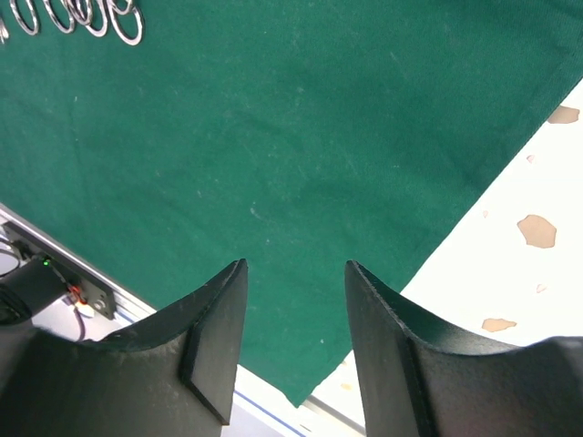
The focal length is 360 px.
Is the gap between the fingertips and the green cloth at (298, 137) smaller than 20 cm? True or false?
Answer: true
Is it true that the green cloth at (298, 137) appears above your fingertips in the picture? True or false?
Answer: true
